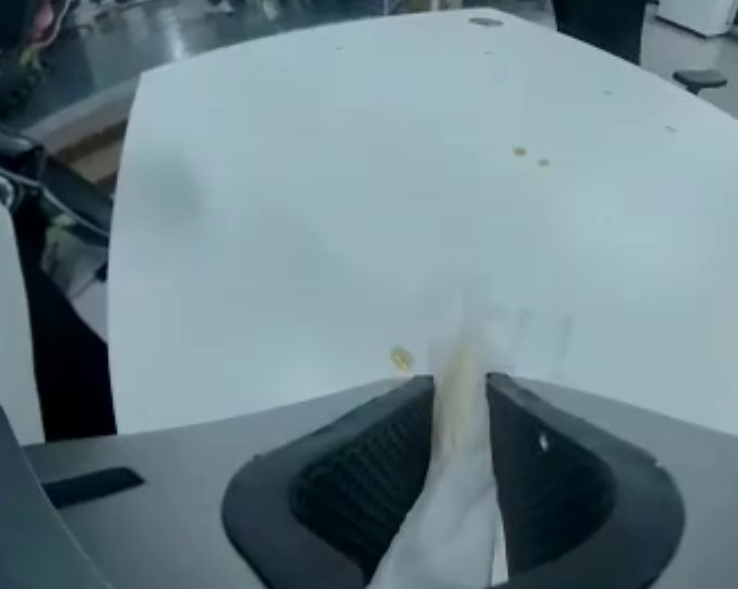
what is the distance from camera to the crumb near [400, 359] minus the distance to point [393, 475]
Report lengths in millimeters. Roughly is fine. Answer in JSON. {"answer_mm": 44}
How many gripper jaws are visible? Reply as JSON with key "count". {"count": 2}
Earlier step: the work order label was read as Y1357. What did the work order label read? Y1357
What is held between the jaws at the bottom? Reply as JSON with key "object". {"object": "white tissue or cloth"}
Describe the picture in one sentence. A gripper with two dark jaws holds a crumpled, whitish tissue-like item over a white table with a few small yellowish-brown bits on it.
